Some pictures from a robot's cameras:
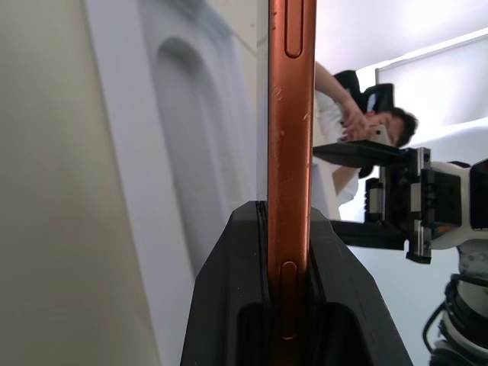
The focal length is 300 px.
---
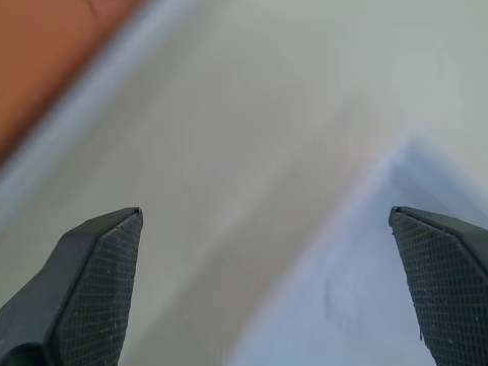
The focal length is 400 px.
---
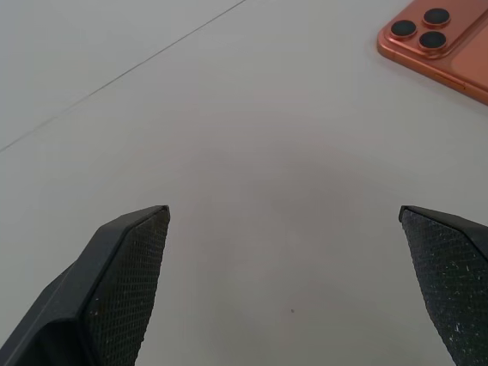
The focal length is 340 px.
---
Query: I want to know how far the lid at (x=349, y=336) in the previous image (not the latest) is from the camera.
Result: It's about 0.138 metres away.
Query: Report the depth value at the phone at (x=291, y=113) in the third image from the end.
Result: It's about 0.064 metres away.
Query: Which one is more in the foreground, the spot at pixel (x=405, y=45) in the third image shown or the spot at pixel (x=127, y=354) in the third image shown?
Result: The nearer one is the spot at pixel (x=127, y=354) in the third image shown.
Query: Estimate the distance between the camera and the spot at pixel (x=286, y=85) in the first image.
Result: Approximately 0.063 metres.
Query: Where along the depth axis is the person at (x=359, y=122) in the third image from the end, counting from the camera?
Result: 0.969 metres.
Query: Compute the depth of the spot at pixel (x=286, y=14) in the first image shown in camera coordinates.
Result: Approximately 0.063 metres.
